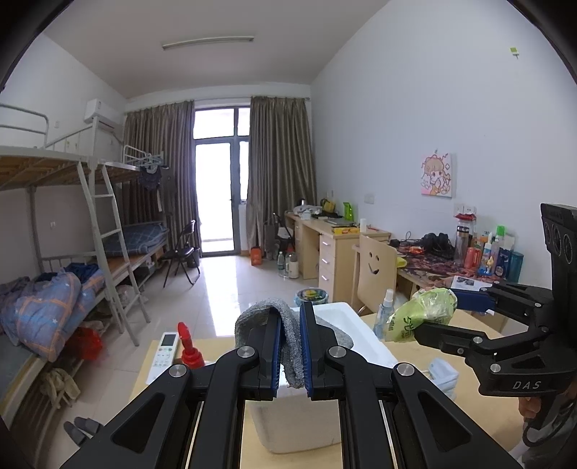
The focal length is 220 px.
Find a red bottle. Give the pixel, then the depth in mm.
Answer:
(189, 346), 223 mm

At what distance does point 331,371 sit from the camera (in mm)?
71

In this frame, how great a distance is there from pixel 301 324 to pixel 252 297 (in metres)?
2.278

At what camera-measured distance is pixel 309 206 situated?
309.9 centimetres

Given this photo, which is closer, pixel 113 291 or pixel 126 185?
pixel 113 291

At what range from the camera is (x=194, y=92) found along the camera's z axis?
280.5 centimetres

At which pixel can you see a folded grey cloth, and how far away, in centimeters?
[252, 318], 11.6 centimeters

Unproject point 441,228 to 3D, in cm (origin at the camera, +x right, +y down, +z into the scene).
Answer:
(103.3, -15.9, 125.6)

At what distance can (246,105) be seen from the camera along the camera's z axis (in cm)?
315.2

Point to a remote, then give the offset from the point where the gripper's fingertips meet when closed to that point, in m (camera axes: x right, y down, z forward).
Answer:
(164, 352), offset (-0.284, 0.194, 0.279)

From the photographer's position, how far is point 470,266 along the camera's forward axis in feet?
2.963

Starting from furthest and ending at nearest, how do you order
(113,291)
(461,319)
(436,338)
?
1. (113,291)
2. (461,319)
3. (436,338)

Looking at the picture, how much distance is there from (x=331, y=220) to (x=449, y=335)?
241.8cm

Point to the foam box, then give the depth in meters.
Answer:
(346, 321), 0.331 meters

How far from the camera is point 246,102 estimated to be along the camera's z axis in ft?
10.169

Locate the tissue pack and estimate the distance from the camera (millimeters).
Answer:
(415, 319), 127 millimeters

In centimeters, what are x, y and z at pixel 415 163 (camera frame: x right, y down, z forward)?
(96.7, -67.3, 140.8)

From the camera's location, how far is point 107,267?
3.907 ft

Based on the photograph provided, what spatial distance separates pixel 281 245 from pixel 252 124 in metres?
2.052

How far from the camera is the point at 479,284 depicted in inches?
27.78

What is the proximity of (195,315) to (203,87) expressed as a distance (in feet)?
11.700

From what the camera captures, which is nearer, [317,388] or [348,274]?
[317,388]
